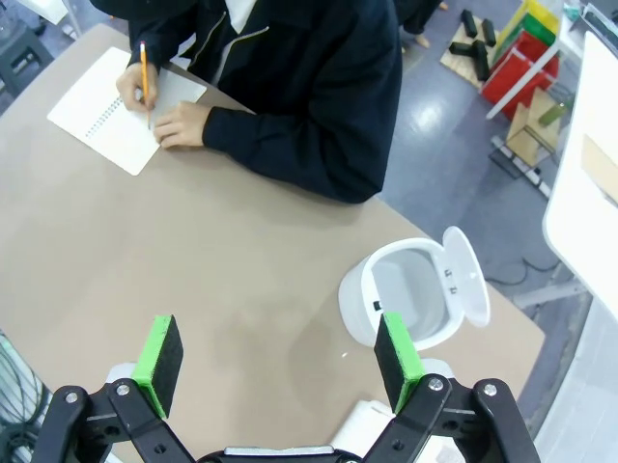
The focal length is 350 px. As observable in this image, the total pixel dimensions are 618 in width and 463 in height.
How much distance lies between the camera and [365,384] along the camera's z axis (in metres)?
0.496

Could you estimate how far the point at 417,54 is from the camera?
6.025 feet

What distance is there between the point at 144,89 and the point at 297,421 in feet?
1.957

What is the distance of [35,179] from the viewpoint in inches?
19.82

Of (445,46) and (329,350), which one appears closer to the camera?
(329,350)

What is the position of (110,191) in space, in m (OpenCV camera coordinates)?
(-0.332, -0.082, 0.519)

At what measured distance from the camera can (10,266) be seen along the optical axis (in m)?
0.459

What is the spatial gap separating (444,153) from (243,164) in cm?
142.6

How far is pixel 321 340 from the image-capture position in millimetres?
505

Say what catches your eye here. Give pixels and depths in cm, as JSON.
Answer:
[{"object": "open-lidded bin", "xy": [359, 304], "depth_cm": 41.2}]

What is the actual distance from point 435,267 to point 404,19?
5.768ft

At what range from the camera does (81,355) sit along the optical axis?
1.473 feet

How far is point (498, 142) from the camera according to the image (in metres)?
1.724

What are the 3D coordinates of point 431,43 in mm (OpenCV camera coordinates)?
(770, -1243, 1887)

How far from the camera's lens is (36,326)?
44.5 centimetres

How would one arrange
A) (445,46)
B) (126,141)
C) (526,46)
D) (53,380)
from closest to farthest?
(53,380) < (126,141) < (526,46) < (445,46)

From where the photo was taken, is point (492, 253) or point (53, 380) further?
point (492, 253)

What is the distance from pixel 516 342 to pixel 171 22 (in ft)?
2.889
